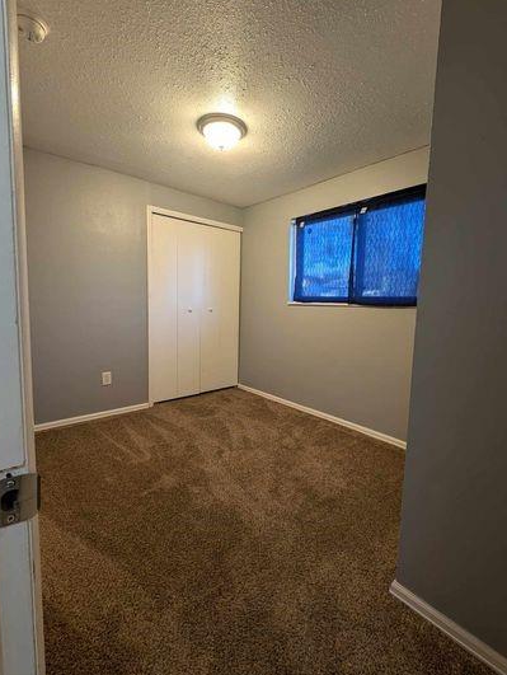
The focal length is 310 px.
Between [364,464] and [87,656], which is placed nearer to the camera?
[87,656]

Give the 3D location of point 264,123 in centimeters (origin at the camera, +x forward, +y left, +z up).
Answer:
(208, -8, 144)

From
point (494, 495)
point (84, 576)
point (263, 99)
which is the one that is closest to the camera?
point (494, 495)

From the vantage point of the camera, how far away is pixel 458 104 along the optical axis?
102 cm

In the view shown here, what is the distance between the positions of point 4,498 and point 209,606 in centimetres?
117

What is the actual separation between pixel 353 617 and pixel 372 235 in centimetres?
252

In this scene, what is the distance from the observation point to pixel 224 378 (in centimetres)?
399

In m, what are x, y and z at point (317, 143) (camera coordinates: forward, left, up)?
(2.31, -0.47, 1.45)

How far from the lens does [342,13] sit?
4.27 feet

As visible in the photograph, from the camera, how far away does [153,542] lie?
1.51 metres

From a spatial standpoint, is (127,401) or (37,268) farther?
(127,401)

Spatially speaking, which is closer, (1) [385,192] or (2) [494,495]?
(2) [494,495]

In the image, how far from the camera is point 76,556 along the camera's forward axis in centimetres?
142

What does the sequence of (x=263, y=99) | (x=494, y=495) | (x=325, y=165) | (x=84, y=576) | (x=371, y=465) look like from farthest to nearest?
1. (x=325, y=165)
2. (x=371, y=465)
3. (x=263, y=99)
4. (x=84, y=576)
5. (x=494, y=495)

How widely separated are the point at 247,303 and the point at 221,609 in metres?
3.09

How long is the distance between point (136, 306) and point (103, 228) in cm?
78

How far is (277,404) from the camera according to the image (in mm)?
3493

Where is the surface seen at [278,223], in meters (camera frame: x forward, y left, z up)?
(3.45, -0.28, 1.28)

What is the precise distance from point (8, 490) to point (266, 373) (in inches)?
133

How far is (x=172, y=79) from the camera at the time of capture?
1.68 metres

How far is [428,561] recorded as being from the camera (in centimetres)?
117

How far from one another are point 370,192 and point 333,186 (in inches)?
15.9

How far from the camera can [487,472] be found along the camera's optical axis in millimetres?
1017
